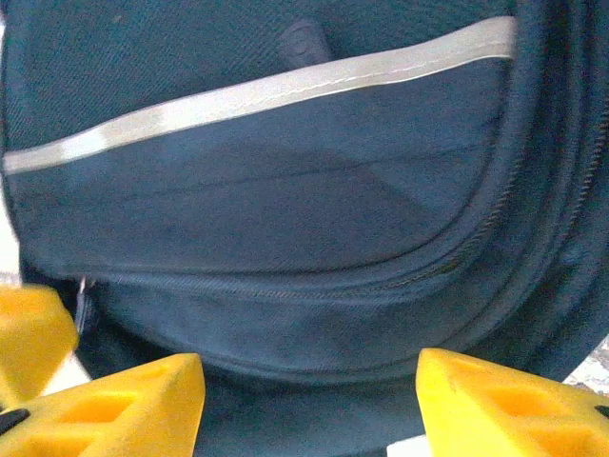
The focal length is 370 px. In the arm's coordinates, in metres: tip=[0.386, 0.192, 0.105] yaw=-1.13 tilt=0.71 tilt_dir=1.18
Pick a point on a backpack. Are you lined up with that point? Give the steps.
Backpack: at (299, 192)
Where the gripper would land if it went straight down: (351, 344)
Error right in the picture ≈ -0.009 m
Error up in the picture ≈ 0.046 m
Picture right, in the arm's axes = (cos(yaw), sin(yaw)) = (cos(-1.13), sin(-1.13)) = (0.427, -0.904)
Picture up, in the arm's axes = (-sin(yaw), cos(yaw)) = (0.904, 0.427)
Move = error right * picture right + error up * picture up = -0.009 * (0.427, -0.904) + 0.046 * (0.904, 0.427) = (0.038, 0.028) m
New position = tip + move = (0.386, 0.192) + (0.038, 0.028) = (0.424, 0.220) m
Length of the move = sqrt(0.038^2 + 0.028^2) = 0.047 m
Lined up (within 0.02 m)? 0.047 >= 0.02, so no
